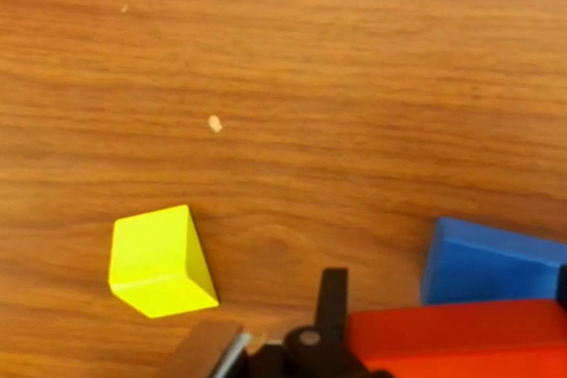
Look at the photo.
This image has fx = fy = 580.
With the gripper at the image centre, which of its sides is less likely to bump the yellow wedge, right or left?
Right.

To put the yellow wedge at the image centre by sliding the object itself, should it move left or right?
Right.

